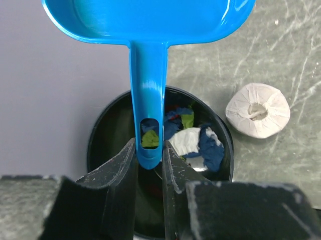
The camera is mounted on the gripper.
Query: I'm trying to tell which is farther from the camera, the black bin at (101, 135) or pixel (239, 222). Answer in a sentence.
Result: In terms of distance to the camera, between the black bin at (101, 135) and pixel (239, 222) the larger belongs to the black bin at (101, 135).
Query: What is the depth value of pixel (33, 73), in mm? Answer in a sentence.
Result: The z-distance from the camera to pixel (33, 73) is 268 mm.
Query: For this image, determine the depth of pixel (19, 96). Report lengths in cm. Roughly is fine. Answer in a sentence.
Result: The distance from the camera to pixel (19, 96) is 25 cm.
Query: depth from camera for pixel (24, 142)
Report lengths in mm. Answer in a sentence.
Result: The estimated depth of pixel (24, 142) from the camera is 257 mm.
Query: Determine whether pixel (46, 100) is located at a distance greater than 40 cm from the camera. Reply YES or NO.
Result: NO.
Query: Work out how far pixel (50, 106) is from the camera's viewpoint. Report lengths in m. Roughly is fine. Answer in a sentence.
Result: Measured from the camera, pixel (50, 106) is 0.29 m away.
